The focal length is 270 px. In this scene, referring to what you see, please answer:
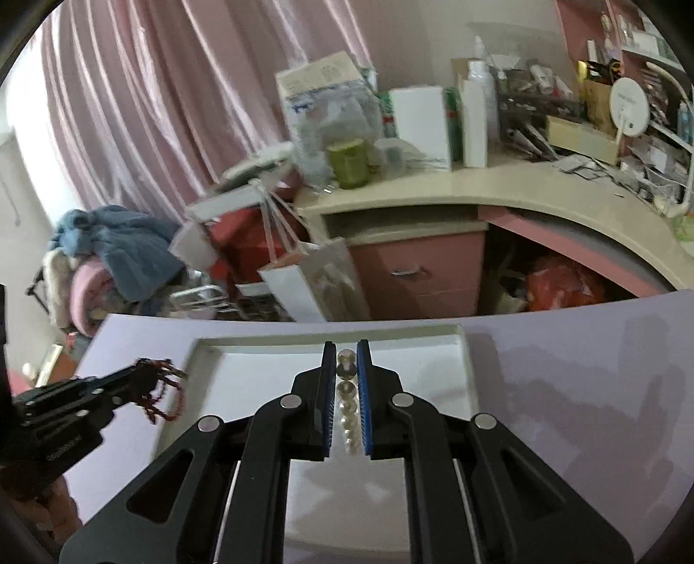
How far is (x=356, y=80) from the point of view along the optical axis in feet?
1.63

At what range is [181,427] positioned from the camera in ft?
0.71

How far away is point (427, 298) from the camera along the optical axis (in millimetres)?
690

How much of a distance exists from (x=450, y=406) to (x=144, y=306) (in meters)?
1.10

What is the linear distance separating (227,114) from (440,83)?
69.9 cm

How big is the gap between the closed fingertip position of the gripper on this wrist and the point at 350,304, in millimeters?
526

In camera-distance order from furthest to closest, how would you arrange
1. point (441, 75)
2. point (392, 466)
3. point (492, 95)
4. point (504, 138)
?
point (441, 75)
point (504, 138)
point (492, 95)
point (392, 466)

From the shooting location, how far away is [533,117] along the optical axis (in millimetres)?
494

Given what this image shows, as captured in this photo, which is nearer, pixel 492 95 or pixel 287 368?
pixel 287 368

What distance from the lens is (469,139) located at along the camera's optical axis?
1.517 ft

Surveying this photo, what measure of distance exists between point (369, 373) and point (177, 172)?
1069 millimetres

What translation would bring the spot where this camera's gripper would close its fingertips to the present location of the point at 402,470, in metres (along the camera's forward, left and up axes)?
(0.032, -0.041, -0.106)

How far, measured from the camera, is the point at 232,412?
232 millimetres

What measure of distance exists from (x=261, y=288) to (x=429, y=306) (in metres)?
0.45

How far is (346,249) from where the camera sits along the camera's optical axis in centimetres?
56.3

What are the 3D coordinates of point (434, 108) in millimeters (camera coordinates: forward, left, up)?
(424, -172, 339)

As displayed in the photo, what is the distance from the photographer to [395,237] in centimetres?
56.3

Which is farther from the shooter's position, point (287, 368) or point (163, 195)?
point (163, 195)

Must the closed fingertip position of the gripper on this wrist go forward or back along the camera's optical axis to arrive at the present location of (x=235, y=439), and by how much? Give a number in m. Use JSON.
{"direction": "back", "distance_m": 0.068}

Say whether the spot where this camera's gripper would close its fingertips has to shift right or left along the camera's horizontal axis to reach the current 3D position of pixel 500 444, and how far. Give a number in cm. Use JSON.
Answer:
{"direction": "right", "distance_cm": 3.8}

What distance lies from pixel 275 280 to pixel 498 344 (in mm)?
461

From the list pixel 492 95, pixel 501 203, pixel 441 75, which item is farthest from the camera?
pixel 441 75

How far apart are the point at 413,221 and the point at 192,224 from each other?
49.5cm

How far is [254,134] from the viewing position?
72.9 cm

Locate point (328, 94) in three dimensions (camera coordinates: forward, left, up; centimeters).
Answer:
(46.9, 3.7, 39.9)

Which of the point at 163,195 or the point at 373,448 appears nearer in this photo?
the point at 373,448

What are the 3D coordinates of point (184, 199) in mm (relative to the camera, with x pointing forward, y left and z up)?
(892, 645, 328)
